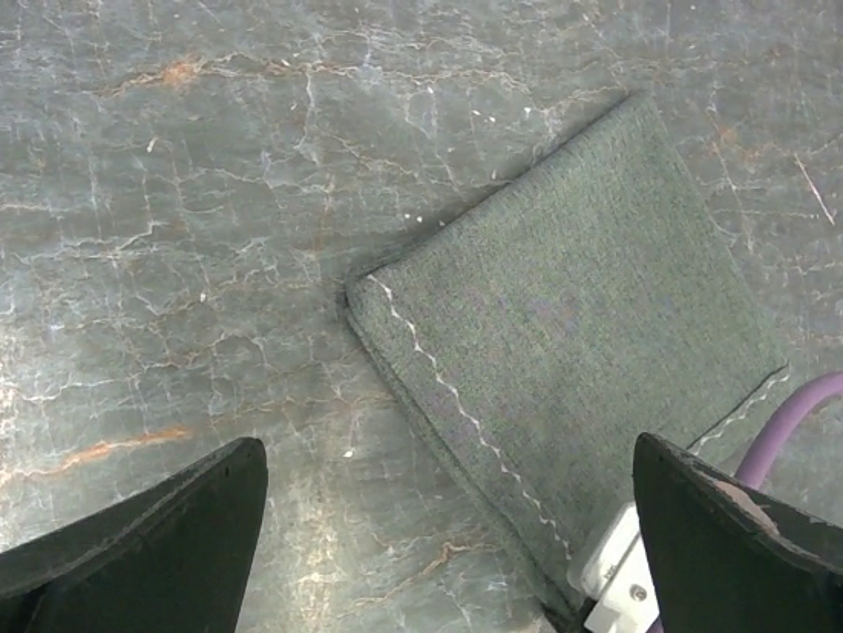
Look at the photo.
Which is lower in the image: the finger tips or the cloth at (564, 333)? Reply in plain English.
In the image, the finger tips appear lower than the cloth at (564, 333).
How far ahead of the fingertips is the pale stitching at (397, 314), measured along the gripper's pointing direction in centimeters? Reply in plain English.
I'd say 16.9 cm.
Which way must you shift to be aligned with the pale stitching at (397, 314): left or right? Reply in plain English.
Pretty sure it's left.
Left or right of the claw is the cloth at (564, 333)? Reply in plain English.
That's right.
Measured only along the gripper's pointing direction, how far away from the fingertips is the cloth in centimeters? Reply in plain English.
Something like 19.7 cm.
